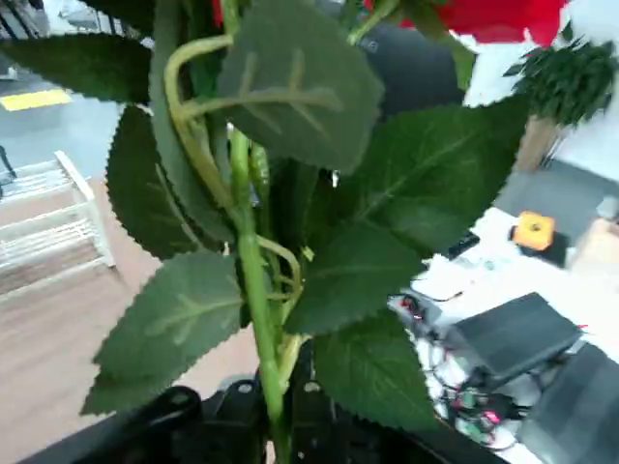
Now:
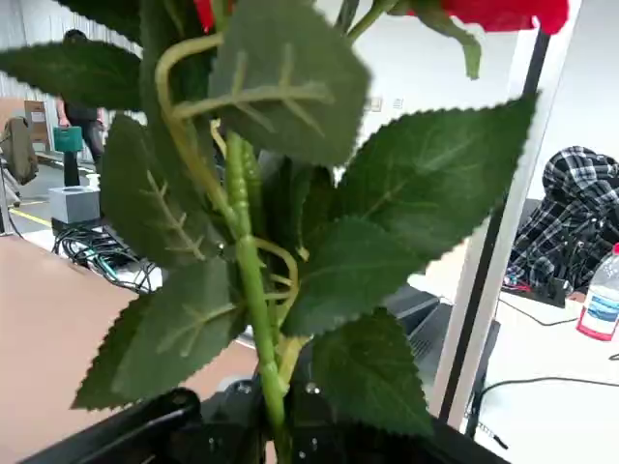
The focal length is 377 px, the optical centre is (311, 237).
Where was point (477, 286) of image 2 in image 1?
out of view
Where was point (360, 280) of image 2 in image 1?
moved
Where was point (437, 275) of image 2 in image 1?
[580, 276]
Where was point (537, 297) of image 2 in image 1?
out of view
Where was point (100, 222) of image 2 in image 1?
hidden
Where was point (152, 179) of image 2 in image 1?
moved
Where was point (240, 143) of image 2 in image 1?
moved
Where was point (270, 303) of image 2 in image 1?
moved
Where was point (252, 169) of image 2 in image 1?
moved
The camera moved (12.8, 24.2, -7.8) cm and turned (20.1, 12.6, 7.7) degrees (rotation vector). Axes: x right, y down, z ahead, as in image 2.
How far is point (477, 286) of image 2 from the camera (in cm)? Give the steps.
In image 1: out of view, so can't triangulate
Depth by eye: about 38.3 cm
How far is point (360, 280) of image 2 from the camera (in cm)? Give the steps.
In image 1: it moved, so can't triangulate
Depth by eye: about 7.0 cm
